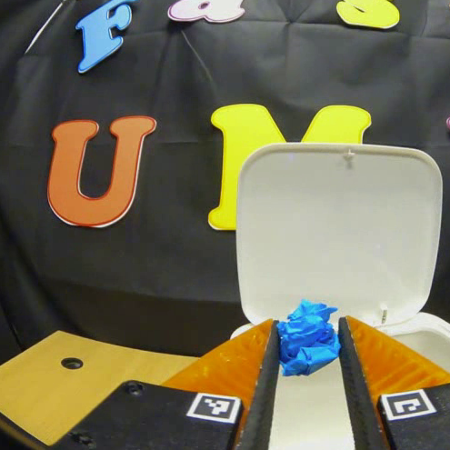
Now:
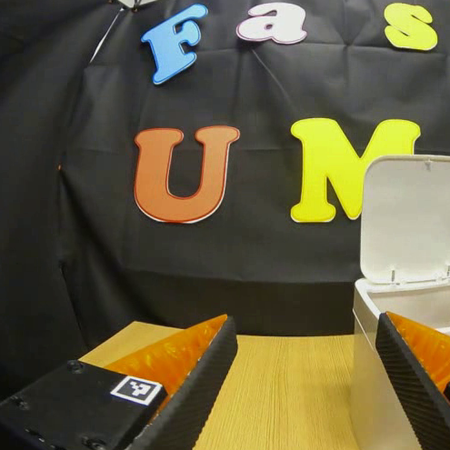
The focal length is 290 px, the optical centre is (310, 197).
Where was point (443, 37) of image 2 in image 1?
[406, 16]
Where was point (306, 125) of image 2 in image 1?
[230, 113]
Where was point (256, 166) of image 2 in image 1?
[173, 162]
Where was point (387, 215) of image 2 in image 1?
[281, 233]
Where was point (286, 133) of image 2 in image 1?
[206, 122]
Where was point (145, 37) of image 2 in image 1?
[80, 24]
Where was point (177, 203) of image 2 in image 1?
[88, 204]
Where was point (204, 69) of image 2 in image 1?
[130, 54]
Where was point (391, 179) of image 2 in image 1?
[290, 175]
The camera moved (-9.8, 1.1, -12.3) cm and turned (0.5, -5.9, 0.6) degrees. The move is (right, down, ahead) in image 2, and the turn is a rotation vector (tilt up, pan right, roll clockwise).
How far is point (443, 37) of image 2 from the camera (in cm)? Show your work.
In image 1: (406, 16)
Lens distortion: too large to triangulate
Depth: about 72.7 cm
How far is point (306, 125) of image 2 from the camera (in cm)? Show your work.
In image 1: (230, 113)
Lens distortion: too large to triangulate
Depth: about 68.8 cm
